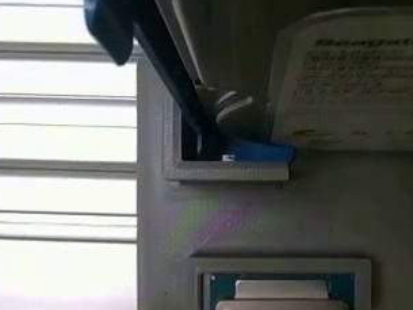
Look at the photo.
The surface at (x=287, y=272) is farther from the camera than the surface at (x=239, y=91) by 7.2 cm.
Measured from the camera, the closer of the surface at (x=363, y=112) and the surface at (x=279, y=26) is the surface at (x=279, y=26).
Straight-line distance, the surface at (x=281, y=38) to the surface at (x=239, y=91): 2.7 cm.
